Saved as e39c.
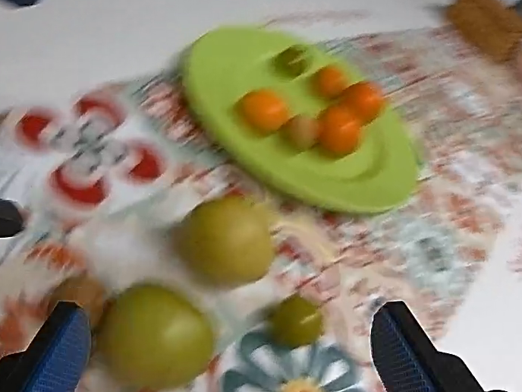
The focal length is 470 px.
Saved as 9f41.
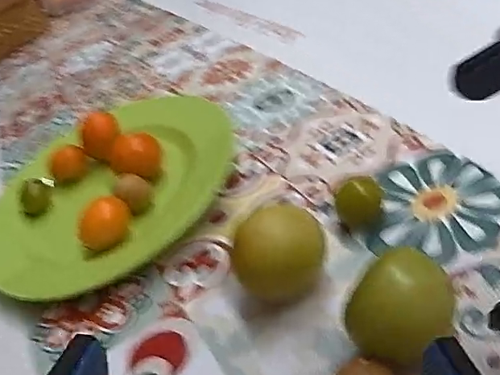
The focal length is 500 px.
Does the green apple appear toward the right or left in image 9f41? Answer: Right
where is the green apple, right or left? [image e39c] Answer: Left
